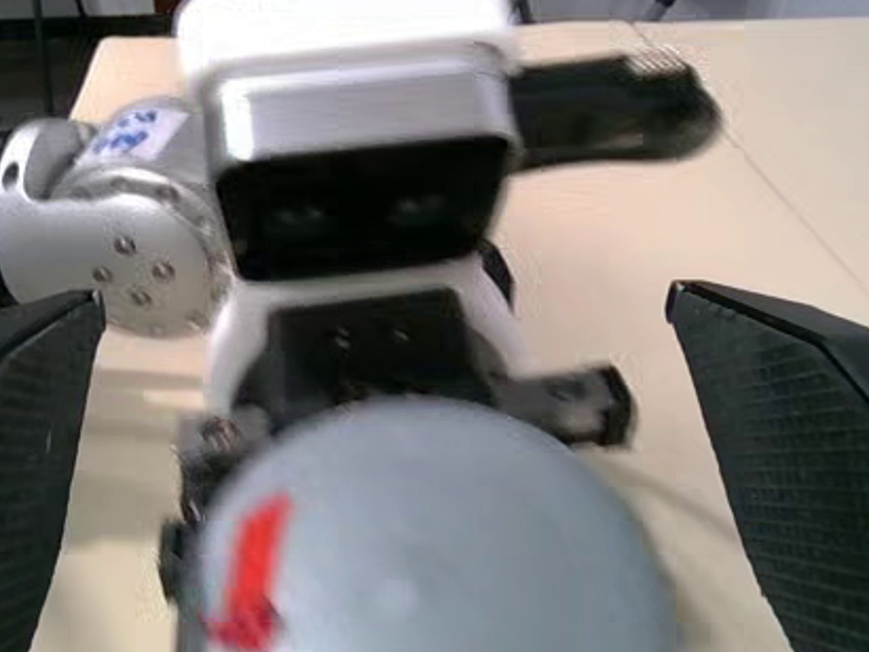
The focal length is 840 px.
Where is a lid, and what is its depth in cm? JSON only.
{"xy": [423, 591], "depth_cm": 7.7}
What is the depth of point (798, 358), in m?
0.078
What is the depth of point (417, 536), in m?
0.081
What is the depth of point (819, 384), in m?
0.074
